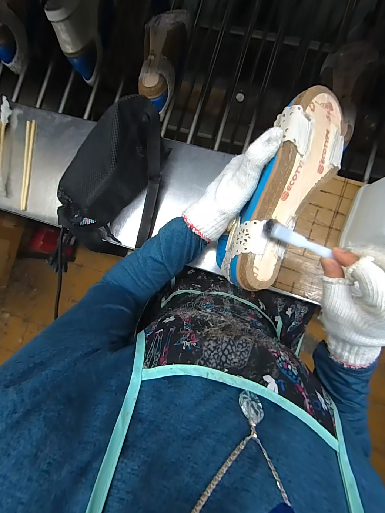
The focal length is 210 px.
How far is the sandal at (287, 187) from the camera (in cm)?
24.0
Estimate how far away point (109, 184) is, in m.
0.340
